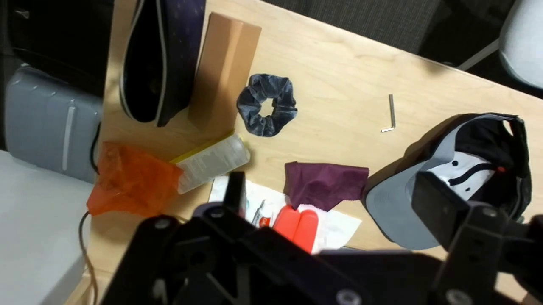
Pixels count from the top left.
Please tell me the depth of the bench near (339,114) as seen from the camera. The estimated depth of the bench near (339,114) from the camera is 492 mm.
I need to know: is the surface at (136,269) nearer the camera than the surface at (313,228) is? Yes
Estimate the camera's range to the surface at (328,37). Measured from the camera, the surface at (328,37) is 447 mm away.
The surface at (320,184) is it farther from camera than the surface at (435,40)? No
